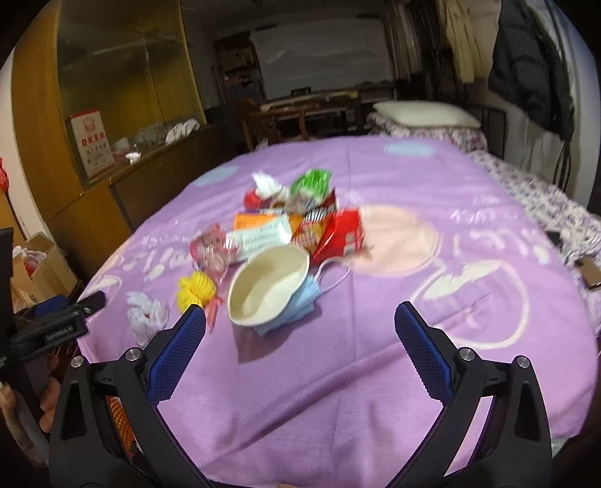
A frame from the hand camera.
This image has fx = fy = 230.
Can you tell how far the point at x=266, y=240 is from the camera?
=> 30.4 centimetres
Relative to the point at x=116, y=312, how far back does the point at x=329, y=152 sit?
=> 36.0 centimetres
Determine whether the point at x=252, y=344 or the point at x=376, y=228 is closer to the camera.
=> The point at x=252, y=344
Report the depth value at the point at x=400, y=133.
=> 113.7 centimetres
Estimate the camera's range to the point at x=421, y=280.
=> 22.3 centimetres
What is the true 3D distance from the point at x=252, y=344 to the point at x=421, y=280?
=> 18.7 centimetres
